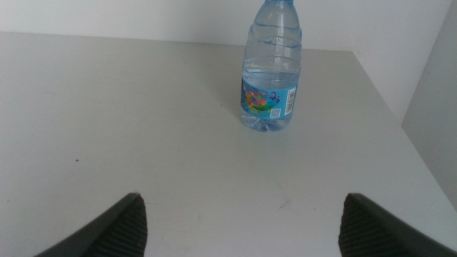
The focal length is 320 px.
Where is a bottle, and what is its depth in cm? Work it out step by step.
Position in the image: (273, 45)
Opposite edges: (242, 63), (300, 67)
Size in the image = sqrt((300 - 242)^2 + (67 - 63)^2) = 58 px
True size ≈ 6.4 cm
Distance = focal length * true size / size in the image = 320 * 6.4 / 58 = 35.3 cm
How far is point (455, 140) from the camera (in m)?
0.519
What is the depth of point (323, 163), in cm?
34.9
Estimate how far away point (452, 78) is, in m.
0.533
